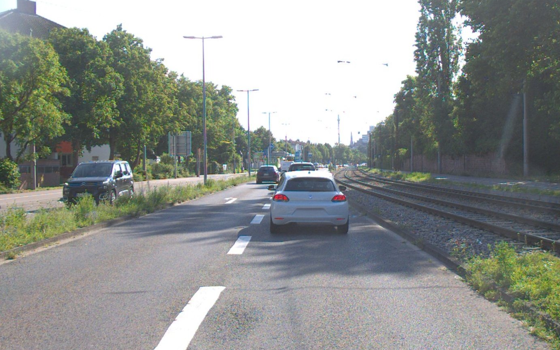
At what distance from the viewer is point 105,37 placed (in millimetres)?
60835

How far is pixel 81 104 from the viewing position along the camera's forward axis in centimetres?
5545

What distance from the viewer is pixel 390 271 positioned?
9.61 meters

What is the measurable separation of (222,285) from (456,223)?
28.2 feet

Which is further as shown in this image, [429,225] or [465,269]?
[429,225]

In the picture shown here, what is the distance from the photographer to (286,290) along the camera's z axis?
322 inches

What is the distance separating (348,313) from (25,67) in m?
34.5

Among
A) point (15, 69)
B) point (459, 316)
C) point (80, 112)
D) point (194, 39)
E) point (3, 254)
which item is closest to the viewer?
point (459, 316)

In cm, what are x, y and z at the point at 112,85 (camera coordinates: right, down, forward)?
(-1363, -697, 5443)

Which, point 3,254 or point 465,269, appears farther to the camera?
point 3,254

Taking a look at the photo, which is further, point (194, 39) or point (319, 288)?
point (194, 39)

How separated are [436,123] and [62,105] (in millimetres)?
38776

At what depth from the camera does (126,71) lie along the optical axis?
200 ft

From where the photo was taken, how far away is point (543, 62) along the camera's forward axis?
33.2 meters

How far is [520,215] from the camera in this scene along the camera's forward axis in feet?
56.9

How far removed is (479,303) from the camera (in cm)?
726

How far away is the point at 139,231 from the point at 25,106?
26.9 m

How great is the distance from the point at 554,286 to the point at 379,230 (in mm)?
8853

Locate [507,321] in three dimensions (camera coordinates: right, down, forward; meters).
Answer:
(2.26, 1.40, 6.42)

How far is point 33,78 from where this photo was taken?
40.1m

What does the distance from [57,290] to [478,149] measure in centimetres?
4637

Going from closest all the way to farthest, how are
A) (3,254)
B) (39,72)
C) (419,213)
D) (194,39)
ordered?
(3,254) < (419,213) < (194,39) < (39,72)

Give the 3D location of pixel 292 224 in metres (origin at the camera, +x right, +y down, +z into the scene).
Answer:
(0.28, 1.00, 13.86)
